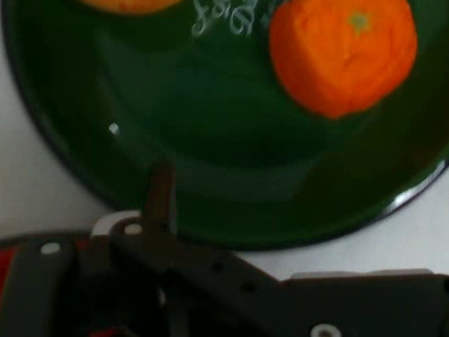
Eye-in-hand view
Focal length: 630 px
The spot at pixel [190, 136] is 0.0 inches above the table.
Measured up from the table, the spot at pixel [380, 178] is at 0.8 inches.
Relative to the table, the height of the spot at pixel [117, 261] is 6.3 inches.
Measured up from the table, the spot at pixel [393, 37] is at 2.0 inches.
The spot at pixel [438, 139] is 1.0 inches above the table.
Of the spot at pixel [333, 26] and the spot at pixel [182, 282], the spot at pixel [182, 282] is higher.
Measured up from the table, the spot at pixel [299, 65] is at 1.5 inches.
